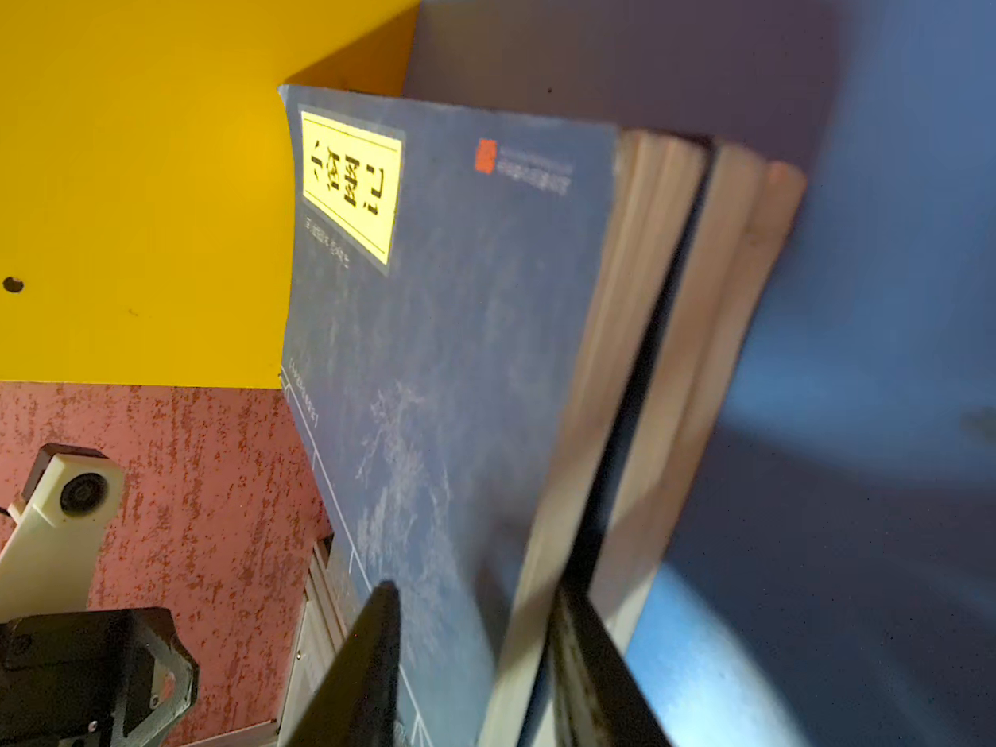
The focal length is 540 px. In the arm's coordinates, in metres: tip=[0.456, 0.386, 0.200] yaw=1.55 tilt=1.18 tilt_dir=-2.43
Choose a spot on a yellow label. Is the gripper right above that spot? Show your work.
Yellow label: pixel (351, 161)
Spot straight below the gripper: (475, 613)
Offset right in the picture ~ -0.053 m
Offset up in the picture ~ 0.111 m
Picture right, in the arm's axes = (cos(yaw), sin(yaw)) = (cos(1.55), sin(1.55)) = (0.021, 1.000)
Picture up, in the arm's axes = (-sin(yaw), cos(yaw)) = (-1.000, 0.021)
Move = offset right * picture right + offset up * picture up = -0.053 * (0.021, 1.000) + 0.111 * (-1.000, 0.021) = (-0.112, -0.051) m
Target = tip + move = (0.456, 0.386) + (-0.112, -0.051) = (0.344, 0.335) m
Distance to move = sqrt((-0.112)**2 + (-0.051)**2) = 0.123 m
Lined up (within 0.02 m)? 0.123 >= 0.02, so no
